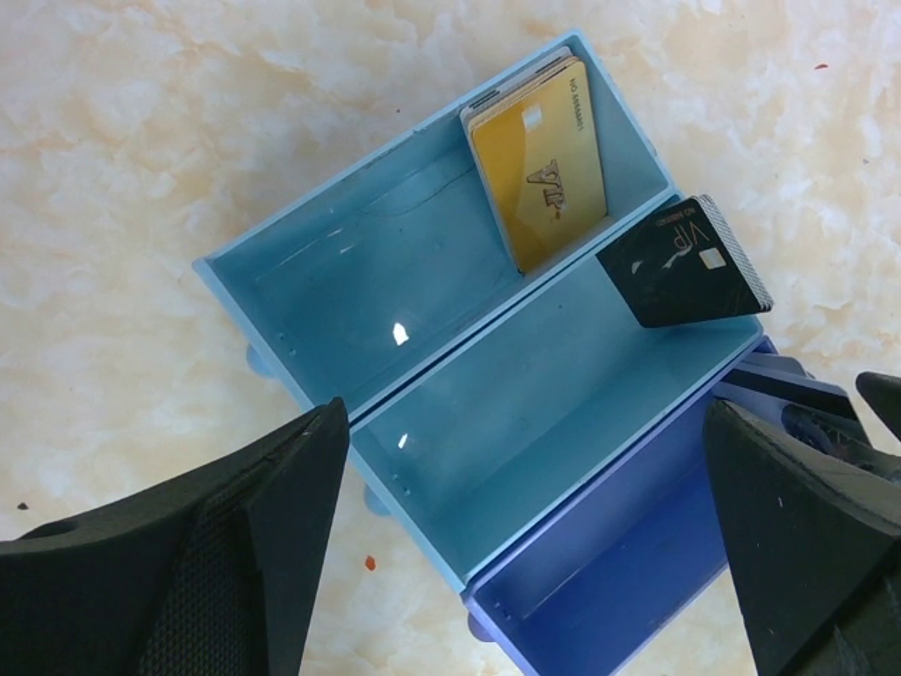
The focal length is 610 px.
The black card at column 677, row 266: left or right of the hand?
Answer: Going by the photo, right.
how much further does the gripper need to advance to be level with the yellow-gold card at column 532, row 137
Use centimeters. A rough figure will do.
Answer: It's 14 centimeters.
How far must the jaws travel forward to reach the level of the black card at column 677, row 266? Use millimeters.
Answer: 111 millimeters ahead.
